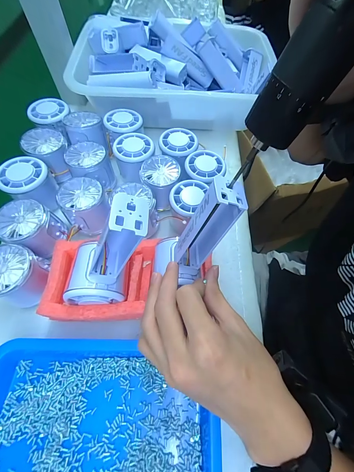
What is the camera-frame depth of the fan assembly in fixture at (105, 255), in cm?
21.1
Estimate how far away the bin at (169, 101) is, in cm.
44.9
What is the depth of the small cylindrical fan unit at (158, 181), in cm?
33.9
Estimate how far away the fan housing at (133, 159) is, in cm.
35.9
